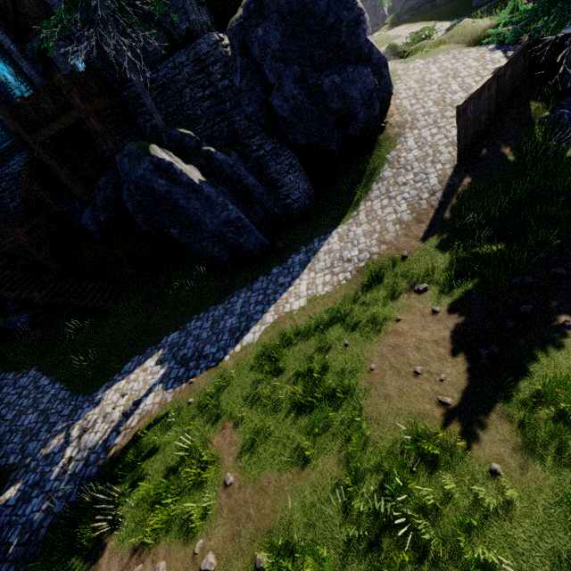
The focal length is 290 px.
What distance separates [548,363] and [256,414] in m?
6.69

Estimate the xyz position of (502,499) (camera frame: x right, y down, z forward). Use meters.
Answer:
(3.55, 3.49, 4.66)

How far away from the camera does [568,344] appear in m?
5.88

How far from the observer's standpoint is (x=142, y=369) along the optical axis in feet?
36.2

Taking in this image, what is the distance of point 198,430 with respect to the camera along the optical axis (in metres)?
8.10

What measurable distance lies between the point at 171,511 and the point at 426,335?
24.7 ft

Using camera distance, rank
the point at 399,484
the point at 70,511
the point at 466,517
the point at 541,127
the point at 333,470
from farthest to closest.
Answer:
the point at 541,127, the point at 70,511, the point at 333,470, the point at 399,484, the point at 466,517

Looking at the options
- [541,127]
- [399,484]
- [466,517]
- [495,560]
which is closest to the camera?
[495,560]

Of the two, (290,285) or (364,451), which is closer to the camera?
(364,451)

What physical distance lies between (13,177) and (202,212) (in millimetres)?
12913

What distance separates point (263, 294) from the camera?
11.4m

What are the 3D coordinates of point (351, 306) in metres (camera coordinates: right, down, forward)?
(2.02, 0.64, 8.78)

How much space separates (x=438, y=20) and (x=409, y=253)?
47641 mm

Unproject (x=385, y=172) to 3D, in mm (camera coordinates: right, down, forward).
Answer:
(4320, -4858, 12289)

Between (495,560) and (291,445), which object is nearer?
(495,560)

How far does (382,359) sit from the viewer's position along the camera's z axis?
293 inches

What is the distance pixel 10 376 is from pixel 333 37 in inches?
785

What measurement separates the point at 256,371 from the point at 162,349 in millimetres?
4840

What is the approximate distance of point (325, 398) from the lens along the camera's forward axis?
731 cm

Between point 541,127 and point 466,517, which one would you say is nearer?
point 466,517

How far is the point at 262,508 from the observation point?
6.08 m

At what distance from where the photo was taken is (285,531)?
5.65 metres

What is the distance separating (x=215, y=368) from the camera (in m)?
9.59
